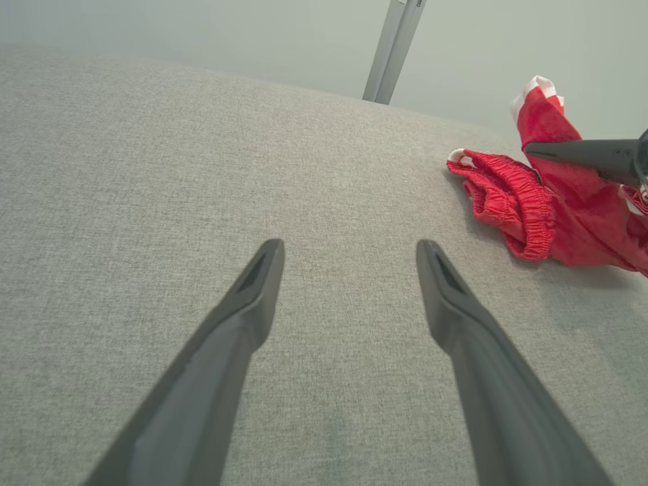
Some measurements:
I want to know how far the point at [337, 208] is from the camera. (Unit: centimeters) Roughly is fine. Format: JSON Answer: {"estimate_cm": 24}
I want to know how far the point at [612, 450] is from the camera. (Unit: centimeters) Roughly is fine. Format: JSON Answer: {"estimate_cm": 18}
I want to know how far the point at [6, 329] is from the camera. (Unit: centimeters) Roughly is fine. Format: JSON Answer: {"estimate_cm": 15}
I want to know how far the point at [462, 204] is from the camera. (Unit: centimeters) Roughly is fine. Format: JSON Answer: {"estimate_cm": 29}
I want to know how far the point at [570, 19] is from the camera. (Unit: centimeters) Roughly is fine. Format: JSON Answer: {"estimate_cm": 62}
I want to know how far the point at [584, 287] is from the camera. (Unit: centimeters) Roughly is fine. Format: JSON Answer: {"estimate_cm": 25}
